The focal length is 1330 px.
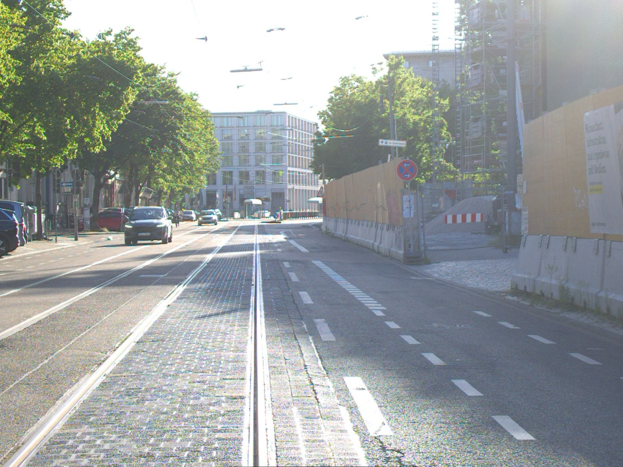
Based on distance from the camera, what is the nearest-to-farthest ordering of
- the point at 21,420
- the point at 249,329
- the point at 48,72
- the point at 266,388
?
the point at 21,420 → the point at 266,388 → the point at 249,329 → the point at 48,72

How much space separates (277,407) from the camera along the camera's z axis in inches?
389

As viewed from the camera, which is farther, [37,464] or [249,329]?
[249,329]

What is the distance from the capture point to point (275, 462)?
7.80 meters

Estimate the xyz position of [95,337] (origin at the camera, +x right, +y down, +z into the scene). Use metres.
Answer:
(-2.46, 1.17, 15.20)

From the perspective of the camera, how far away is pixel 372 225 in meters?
55.3

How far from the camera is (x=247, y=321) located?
17101 millimetres

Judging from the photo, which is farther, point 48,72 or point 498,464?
point 48,72

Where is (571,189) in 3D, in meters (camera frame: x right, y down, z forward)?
(4.14, -0.70, 21.28)

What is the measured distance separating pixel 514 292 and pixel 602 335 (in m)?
8.42

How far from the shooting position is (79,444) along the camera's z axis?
863 centimetres

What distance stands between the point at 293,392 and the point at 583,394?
90.6 inches

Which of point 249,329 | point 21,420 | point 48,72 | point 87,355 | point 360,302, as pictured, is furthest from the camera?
point 48,72

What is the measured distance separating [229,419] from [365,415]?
3.23 ft

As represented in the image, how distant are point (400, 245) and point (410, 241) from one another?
6.43 ft

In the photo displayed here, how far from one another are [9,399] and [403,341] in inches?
206

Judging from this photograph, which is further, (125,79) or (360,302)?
(125,79)

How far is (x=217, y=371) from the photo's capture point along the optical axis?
473 inches

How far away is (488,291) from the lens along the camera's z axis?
24.0 metres

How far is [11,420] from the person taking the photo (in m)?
9.45

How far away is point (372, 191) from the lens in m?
55.3

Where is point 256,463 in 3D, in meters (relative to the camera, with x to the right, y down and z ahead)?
(-0.32, 1.33, 7.79)

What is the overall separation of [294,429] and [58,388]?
9.47 ft
